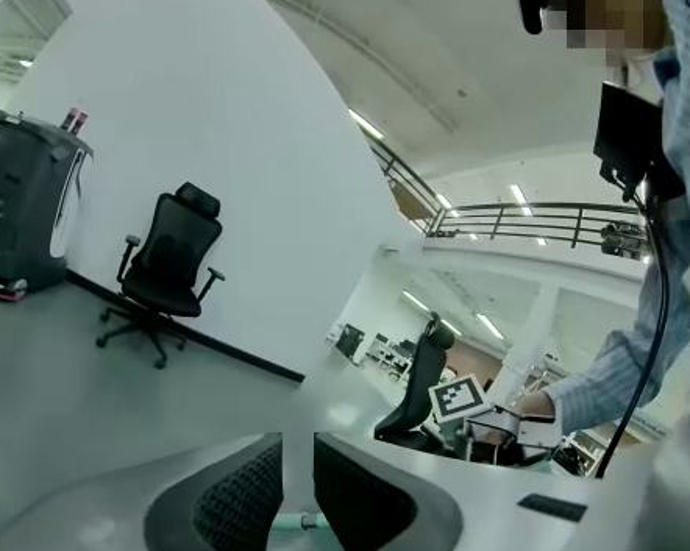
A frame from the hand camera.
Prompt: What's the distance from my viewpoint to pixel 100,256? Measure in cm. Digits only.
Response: 126.2

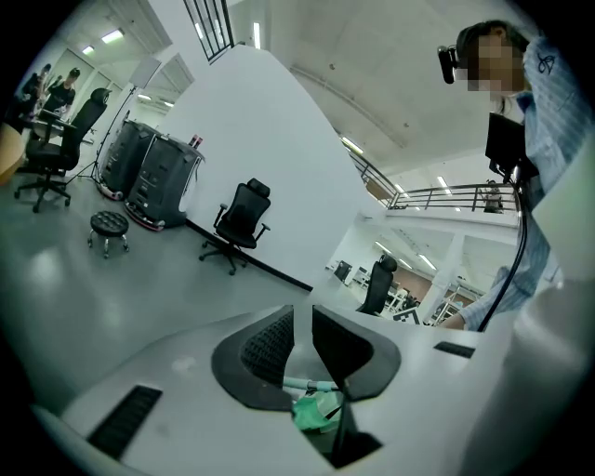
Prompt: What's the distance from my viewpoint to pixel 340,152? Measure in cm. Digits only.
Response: 210.7

